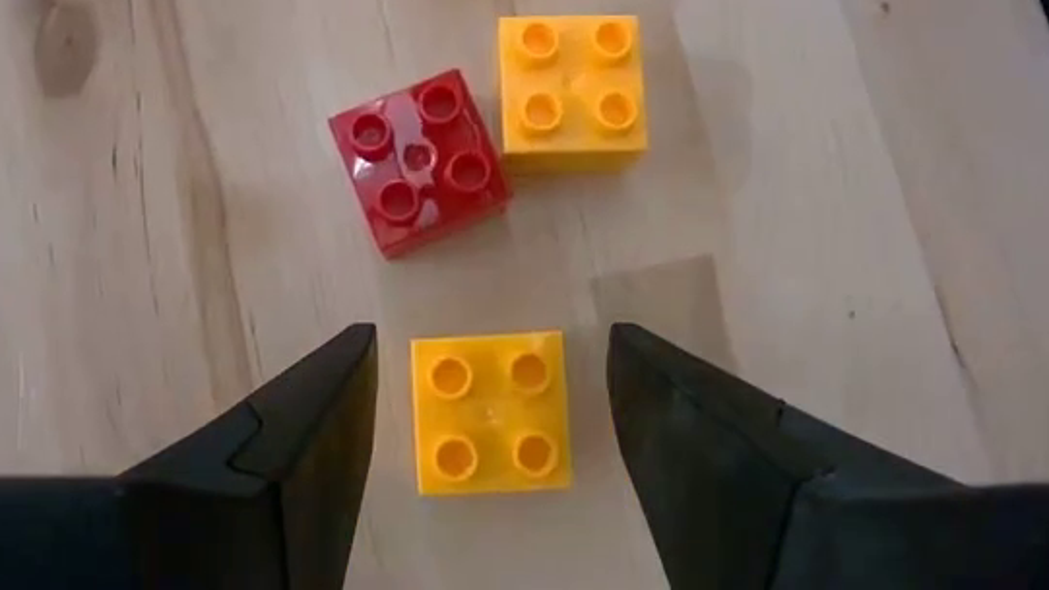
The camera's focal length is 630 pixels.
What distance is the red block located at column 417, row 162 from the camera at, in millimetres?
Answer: 136mm
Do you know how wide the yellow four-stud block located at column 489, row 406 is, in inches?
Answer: 1.2in
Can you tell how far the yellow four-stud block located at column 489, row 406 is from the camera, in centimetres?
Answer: 12.7cm
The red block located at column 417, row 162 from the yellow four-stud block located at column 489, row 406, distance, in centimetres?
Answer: 5.3cm
